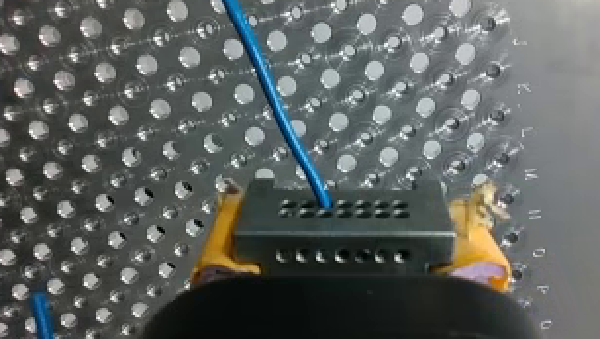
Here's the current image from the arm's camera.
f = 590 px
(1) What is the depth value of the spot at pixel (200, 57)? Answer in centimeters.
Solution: approx. 27.7 centimetres
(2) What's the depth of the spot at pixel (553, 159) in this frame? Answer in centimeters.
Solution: approx. 28.9 centimetres
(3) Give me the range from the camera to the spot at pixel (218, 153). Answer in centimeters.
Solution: approx. 28.9 centimetres
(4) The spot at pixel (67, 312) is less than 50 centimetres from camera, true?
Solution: yes
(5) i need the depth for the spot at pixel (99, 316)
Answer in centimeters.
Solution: approx. 32.1 centimetres
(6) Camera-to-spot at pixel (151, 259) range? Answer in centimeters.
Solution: approx. 30.5 centimetres
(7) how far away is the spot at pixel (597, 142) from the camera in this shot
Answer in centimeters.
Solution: approx. 28.3 centimetres
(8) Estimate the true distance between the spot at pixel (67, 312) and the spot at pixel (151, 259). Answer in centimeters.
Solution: approx. 5.8 centimetres
